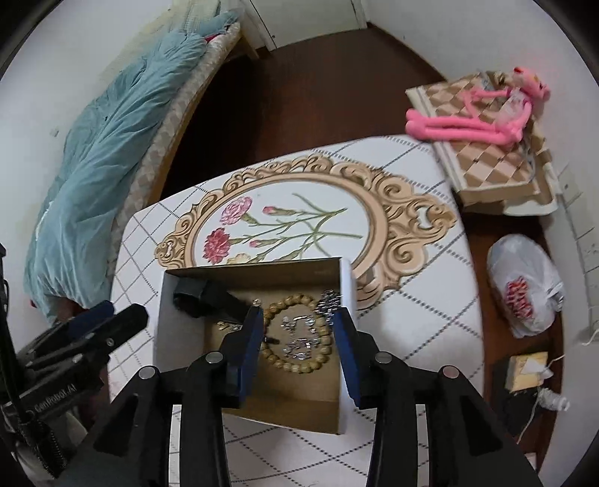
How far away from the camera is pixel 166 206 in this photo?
1.159 ft

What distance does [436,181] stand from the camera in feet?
0.698

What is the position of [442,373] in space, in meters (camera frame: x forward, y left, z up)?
(0.064, -0.052, -0.043)

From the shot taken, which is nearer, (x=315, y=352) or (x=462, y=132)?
(x=315, y=352)

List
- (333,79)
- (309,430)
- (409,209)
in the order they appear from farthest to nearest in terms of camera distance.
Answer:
(333,79) → (409,209) → (309,430)

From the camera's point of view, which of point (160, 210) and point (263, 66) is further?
point (263, 66)

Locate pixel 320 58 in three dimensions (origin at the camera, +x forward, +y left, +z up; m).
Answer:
(1.168, -0.158, 1.368)

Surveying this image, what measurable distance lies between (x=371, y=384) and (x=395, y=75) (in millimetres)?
1413

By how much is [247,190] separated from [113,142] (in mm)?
449

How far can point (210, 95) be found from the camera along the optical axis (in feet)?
4.714

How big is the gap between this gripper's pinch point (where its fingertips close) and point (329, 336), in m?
0.082

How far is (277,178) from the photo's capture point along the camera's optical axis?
284 mm

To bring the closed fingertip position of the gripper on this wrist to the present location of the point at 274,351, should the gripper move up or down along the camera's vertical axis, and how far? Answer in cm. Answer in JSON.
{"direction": "down", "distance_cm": 5.8}

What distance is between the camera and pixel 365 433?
159 mm

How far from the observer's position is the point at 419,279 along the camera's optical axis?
0.628ft

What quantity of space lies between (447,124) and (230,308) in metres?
0.664

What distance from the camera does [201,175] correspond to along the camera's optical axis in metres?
1.054

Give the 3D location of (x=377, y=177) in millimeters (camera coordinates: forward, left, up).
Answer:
(239, -89, 87)

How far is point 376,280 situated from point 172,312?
203 mm

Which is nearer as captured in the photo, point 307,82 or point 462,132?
point 462,132

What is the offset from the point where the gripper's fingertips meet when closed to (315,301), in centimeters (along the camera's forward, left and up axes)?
(8.1, -1.5, -0.7)

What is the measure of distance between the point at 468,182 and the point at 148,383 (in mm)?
618

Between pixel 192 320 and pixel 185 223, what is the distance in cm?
15.9

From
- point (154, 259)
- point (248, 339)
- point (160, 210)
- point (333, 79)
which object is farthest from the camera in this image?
point (333, 79)

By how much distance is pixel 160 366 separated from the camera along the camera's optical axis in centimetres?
17.7

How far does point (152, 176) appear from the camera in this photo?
1.638ft

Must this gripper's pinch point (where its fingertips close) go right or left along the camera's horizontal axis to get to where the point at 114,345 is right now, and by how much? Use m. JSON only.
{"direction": "left", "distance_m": 0.114}
